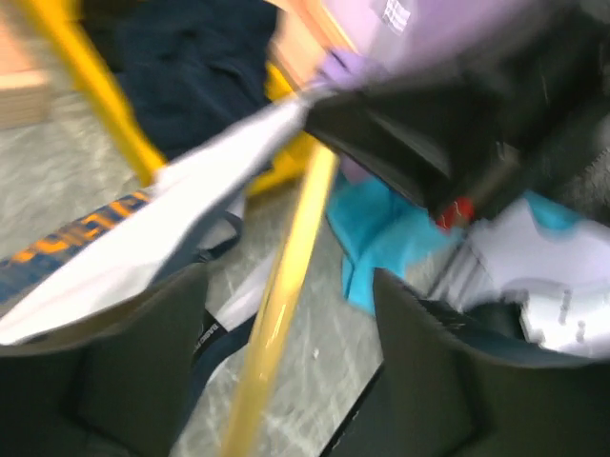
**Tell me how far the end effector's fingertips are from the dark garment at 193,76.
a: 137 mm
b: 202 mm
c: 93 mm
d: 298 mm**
d

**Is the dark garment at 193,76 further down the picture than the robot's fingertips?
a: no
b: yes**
a

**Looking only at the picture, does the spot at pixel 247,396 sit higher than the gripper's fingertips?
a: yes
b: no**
b

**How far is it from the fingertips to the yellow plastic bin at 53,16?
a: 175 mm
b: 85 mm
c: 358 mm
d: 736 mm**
c

